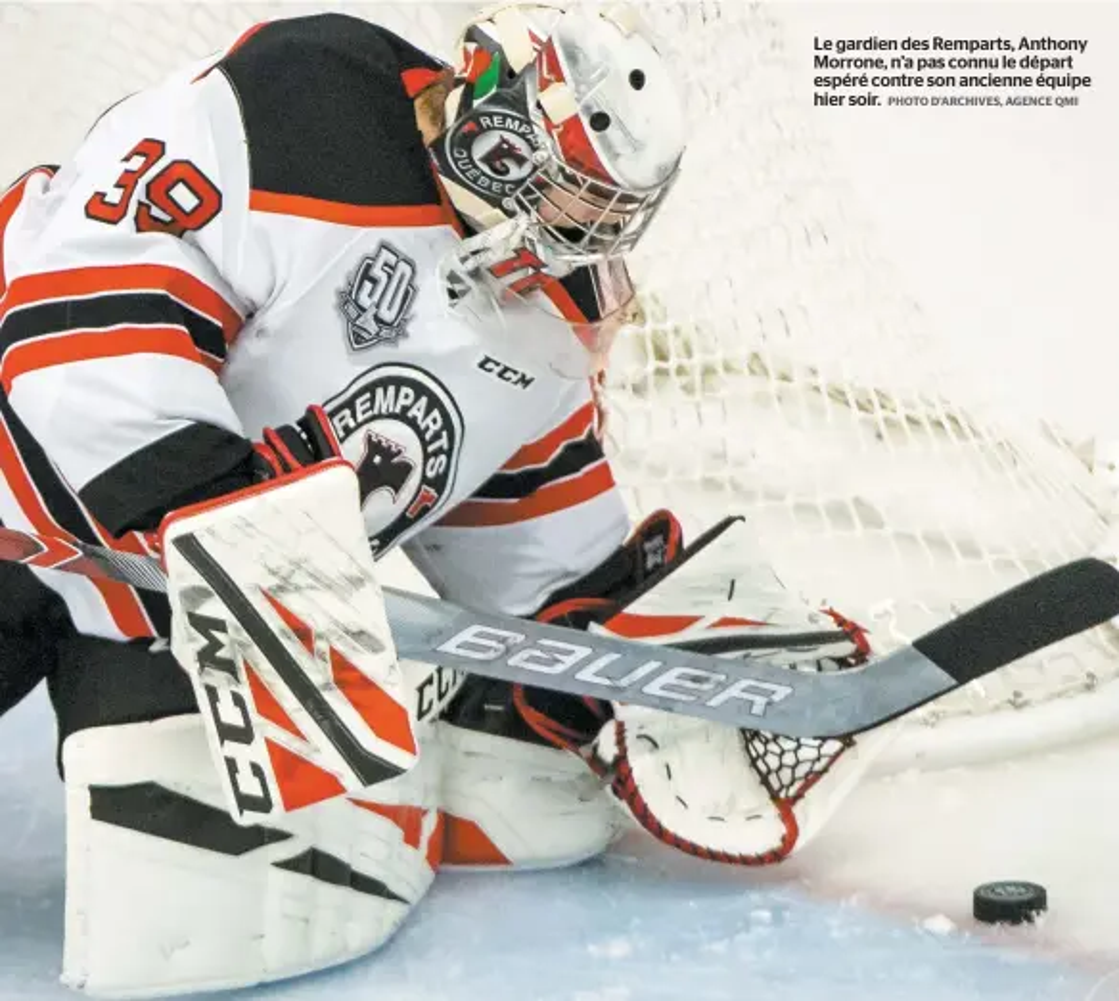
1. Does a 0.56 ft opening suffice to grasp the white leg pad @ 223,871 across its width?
No.
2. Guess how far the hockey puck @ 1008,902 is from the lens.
9 ft.
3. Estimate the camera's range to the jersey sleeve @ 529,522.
10 ft.
